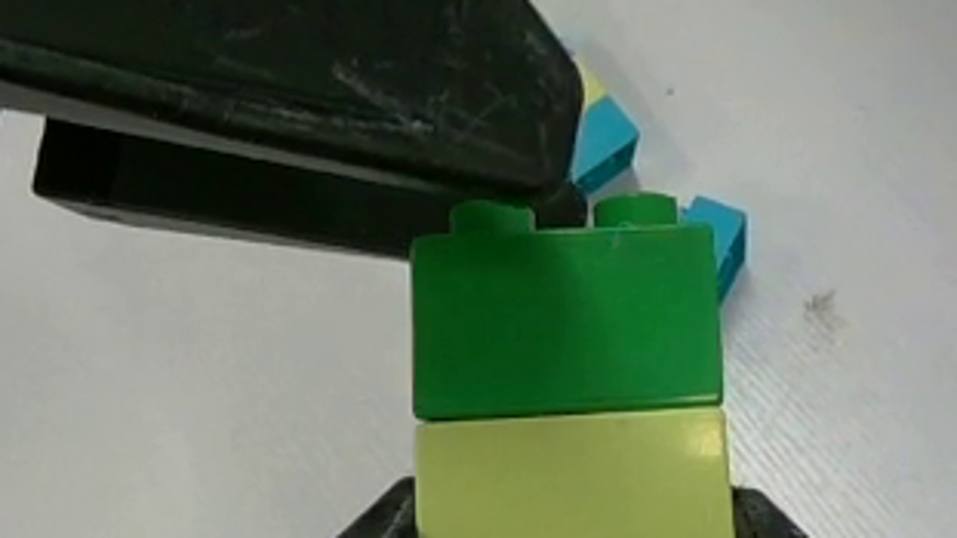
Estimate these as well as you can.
Hey, in this wrist-cam shot, is the small dark green lego located at (530, 321) down or up from the yellow-green brick located at (543, 511)? Answer: up
So the gripper opens to 40 millimetres. Is the small dark green lego located at (530, 321) narrow enough for it? Answer: yes
